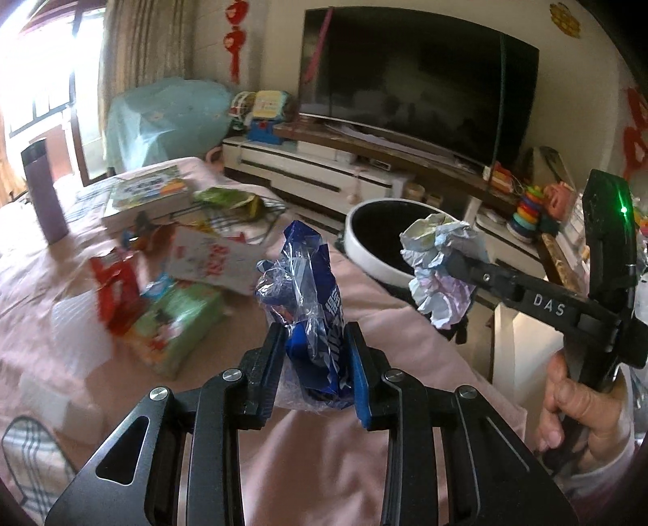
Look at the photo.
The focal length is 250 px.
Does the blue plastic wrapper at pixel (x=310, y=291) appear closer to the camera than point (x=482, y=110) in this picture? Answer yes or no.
Yes.
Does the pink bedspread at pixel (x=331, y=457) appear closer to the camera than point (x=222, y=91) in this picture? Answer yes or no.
Yes.
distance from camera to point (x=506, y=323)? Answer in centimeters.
Looks like 71.2cm.
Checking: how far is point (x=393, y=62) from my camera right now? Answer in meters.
0.861m.
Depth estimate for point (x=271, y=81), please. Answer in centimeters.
I'd say 141.7cm.
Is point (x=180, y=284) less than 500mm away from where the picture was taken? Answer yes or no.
Yes.
